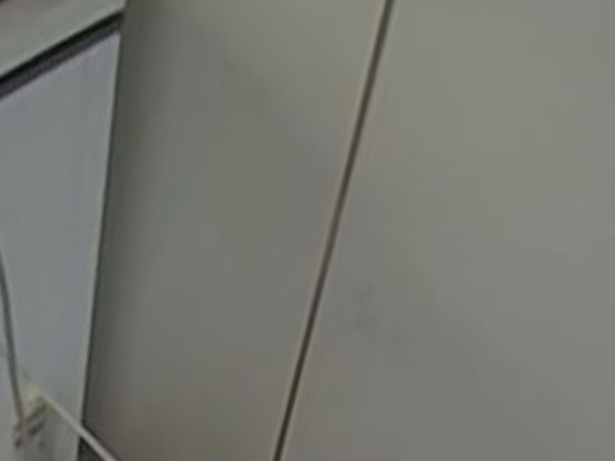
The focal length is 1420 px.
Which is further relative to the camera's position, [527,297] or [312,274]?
[312,274]

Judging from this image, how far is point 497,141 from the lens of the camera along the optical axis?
3.794 feet

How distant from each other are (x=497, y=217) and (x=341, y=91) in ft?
0.620

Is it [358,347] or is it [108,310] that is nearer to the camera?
[358,347]

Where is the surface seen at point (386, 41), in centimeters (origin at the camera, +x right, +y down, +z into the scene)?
(6.8, -16.2, 121.5)

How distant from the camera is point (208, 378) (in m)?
1.597

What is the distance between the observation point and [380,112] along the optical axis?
4.157ft

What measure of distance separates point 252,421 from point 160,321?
16.1 cm

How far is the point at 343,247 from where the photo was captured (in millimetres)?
1380

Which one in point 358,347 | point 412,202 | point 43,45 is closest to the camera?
point 43,45

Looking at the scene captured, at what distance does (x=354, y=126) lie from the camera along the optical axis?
1.301 m

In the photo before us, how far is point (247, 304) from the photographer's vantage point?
4.985ft

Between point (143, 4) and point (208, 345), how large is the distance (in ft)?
1.254

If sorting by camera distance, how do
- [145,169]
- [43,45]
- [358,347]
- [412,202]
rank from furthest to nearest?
[145,169] > [358,347] > [412,202] > [43,45]

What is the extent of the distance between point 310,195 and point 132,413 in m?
0.452

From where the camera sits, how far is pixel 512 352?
51.11 inches

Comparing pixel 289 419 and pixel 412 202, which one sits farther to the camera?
pixel 289 419

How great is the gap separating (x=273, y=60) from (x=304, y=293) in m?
0.248

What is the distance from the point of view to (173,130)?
1535 mm

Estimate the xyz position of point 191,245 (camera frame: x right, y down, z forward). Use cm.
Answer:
(-12.8, 1.6, 156.0)

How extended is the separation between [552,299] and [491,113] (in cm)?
17.7

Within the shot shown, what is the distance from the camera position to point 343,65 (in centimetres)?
126.9

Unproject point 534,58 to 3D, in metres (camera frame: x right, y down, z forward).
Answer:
(0.167, -0.127, 1.043)
